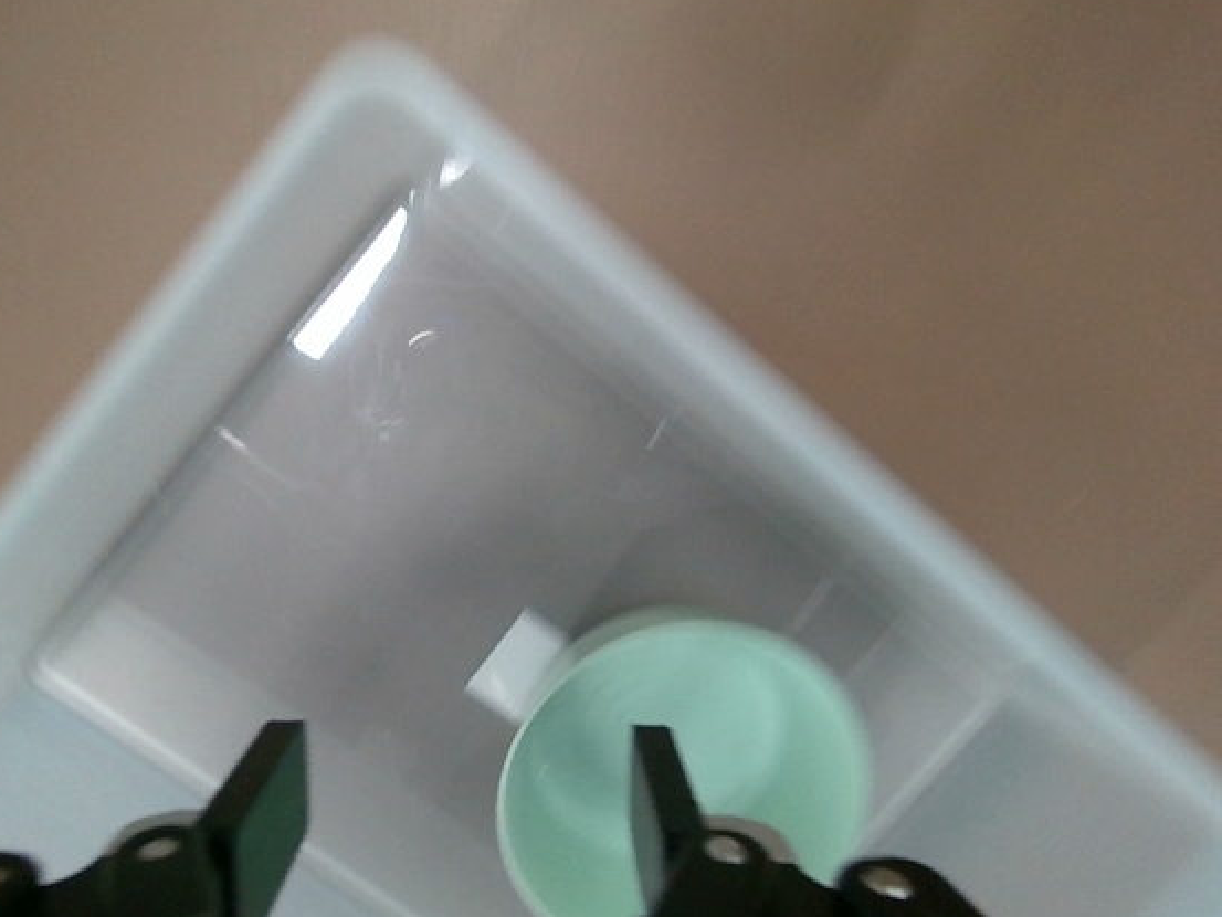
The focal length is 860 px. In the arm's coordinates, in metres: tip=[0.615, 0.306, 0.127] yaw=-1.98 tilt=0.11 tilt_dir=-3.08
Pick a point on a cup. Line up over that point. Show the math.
Cup: at (772, 739)
Where the gripper would land: (471, 539)
Error right in the image ≈ 0.111 m
Error up in the image ≈ -0.083 m
Image right, in the arm's axes = (cos(yaw), sin(yaw)) = (cos(-1.98), sin(-1.98)) = (-0.398, -0.917)
Image up, in the arm's axes = (-sin(yaw), cos(yaw)) = (0.917, -0.398)
Move = error right × image right + error up × image up = 0.111 × (-0.398, -0.917) + (-0.083) × (0.917, -0.398) = (-0.120, -0.069) m
Target = tip + move = (0.615, 0.306) + (-0.120, -0.069) = (0.495, 0.237) m
Distance to move = √((-0.120)² + (-0.069)²) = 0.138 m
Lined up before the move (within 0.02 m)? 0.138 ≥ 0.02, so no
